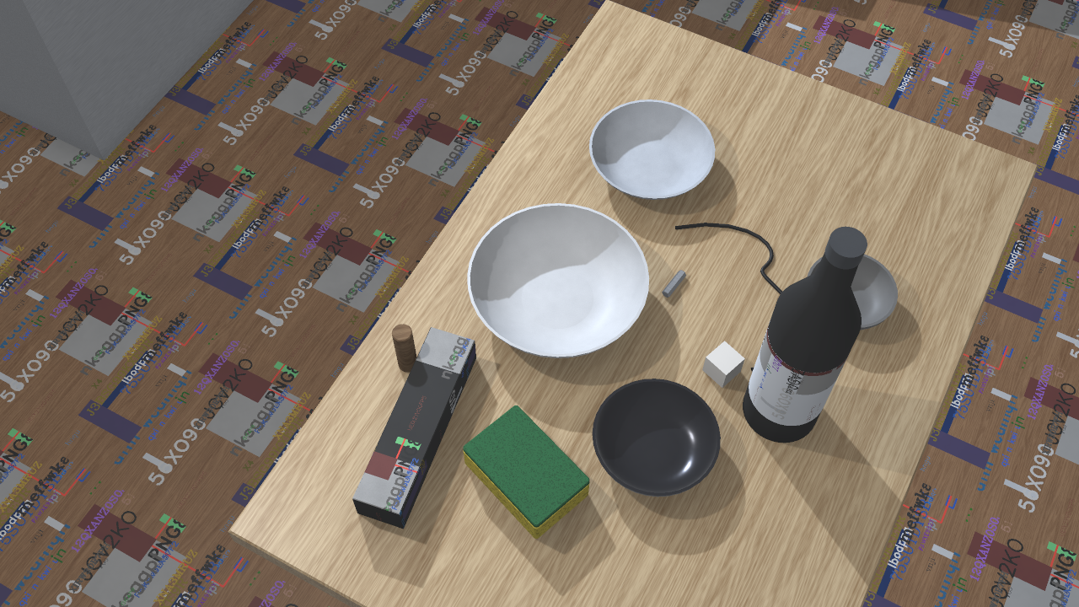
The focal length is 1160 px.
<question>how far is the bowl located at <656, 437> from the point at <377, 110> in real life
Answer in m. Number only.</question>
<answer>1.47</answer>
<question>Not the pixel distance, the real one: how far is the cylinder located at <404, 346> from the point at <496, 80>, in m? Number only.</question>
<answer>1.43</answer>
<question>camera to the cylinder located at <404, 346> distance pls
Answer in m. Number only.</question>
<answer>1.15</answer>
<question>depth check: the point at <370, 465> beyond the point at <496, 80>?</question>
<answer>No.</answer>
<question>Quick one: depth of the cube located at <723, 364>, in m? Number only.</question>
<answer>1.17</answer>
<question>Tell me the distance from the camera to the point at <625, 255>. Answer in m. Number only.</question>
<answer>1.24</answer>
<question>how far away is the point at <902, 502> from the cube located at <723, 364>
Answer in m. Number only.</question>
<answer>0.22</answer>
